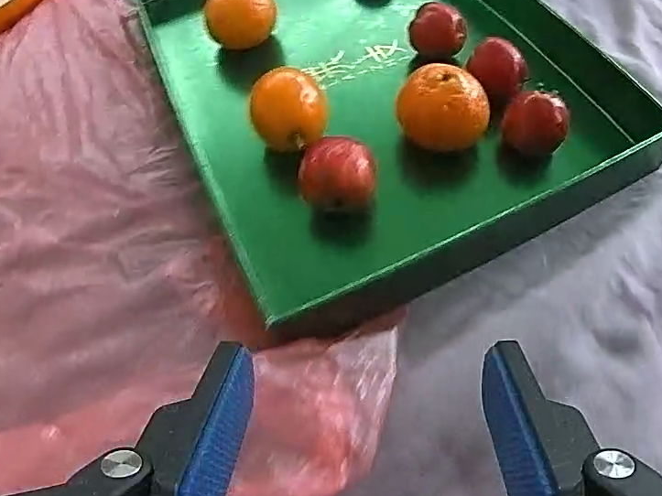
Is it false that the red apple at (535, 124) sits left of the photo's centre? yes
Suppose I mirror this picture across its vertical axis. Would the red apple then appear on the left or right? left
